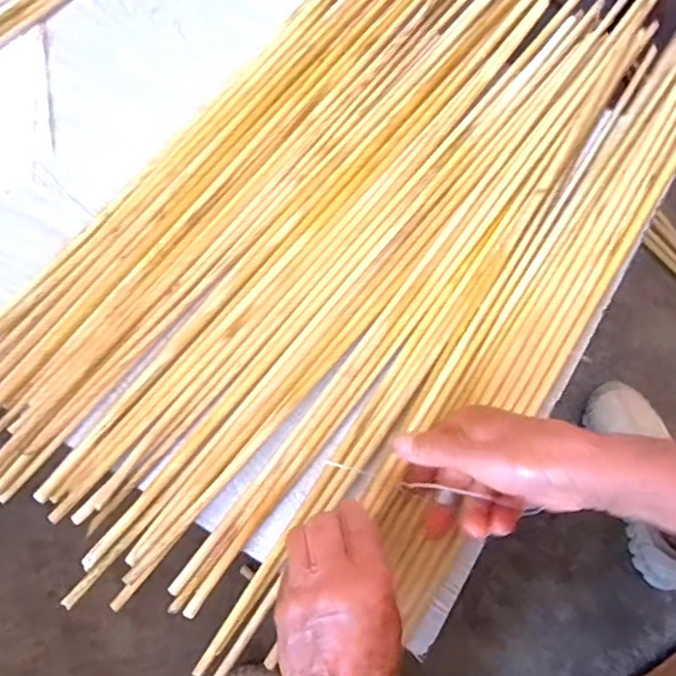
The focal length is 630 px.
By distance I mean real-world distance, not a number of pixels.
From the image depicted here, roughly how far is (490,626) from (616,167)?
476 millimetres

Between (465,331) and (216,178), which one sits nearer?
(465,331)

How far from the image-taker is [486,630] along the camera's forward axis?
65.2 cm

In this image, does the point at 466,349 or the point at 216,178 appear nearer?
the point at 466,349

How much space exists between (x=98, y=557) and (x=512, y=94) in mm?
465

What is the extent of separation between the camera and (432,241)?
1.600ft

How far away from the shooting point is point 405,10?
0.556 meters

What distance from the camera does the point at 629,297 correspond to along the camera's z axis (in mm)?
807

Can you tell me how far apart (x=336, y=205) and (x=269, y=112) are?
9.7 centimetres

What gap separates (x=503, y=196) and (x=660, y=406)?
1.332 feet

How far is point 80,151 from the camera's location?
0.539m

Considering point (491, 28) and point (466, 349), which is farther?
point (491, 28)

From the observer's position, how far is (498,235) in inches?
18.85

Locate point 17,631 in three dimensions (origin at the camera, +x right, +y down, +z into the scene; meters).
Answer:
(-0.366, 0.337, 0.675)

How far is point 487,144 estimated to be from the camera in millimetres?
514

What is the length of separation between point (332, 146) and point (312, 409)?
212 millimetres

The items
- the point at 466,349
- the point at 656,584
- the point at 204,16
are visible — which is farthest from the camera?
the point at 656,584

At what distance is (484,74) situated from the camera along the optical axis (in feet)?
1.767

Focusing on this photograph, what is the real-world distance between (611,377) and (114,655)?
2.200 ft

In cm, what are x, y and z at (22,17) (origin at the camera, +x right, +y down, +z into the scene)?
(-26.3, -26.0, 57.6)

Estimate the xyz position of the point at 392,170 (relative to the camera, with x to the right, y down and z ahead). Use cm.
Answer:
(4.3, -12.6, 51.4)

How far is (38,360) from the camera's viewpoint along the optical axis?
46.2cm

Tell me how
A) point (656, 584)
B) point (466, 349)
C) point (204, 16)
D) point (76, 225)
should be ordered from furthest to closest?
point (656, 584)
point (204, 16)
point (76, 225)
point (466, 349)
